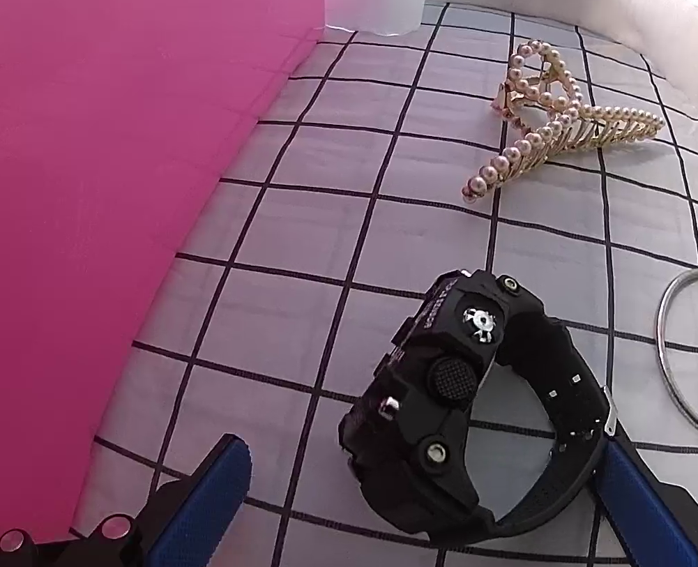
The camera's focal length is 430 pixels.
the surface at (x=170, y=102) z-depth - 12.3 cm
the surface at (x=227, y=477) depth value - 9.7 cm
camera distance difference the surface at (x=340, y=70) vs the surface at (x=168, y=9) - 11.1 cm
the surface at (x=415, y=119) or the surface at (x=471, y=370) farther away - the surface at (x=415, y=119)
range to the surface at (x=267, y=388) - 13.2 cm
the surface at (x=340, y=70) → the surface at (x=168, y=9) length - 12.6 cm
